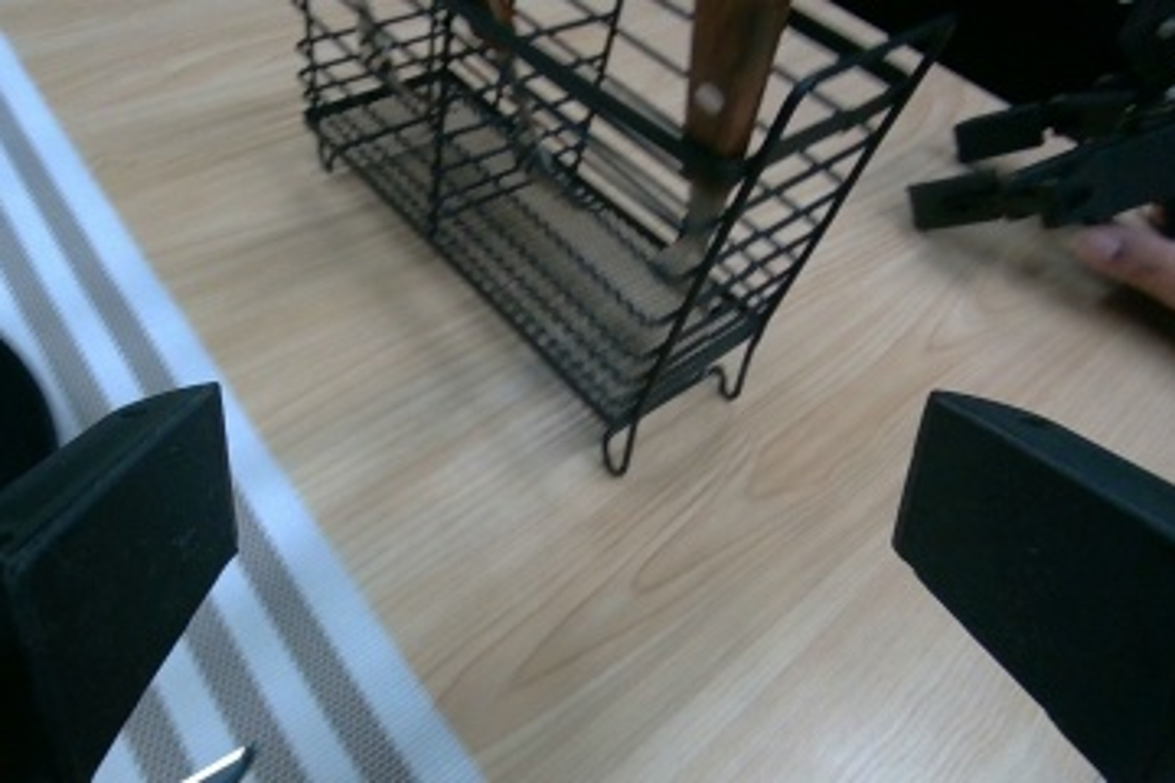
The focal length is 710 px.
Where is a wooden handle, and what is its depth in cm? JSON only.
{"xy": [736, 53], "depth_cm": 12.1}
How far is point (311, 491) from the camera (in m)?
0.24
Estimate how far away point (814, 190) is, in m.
0.38
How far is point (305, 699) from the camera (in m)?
0.20
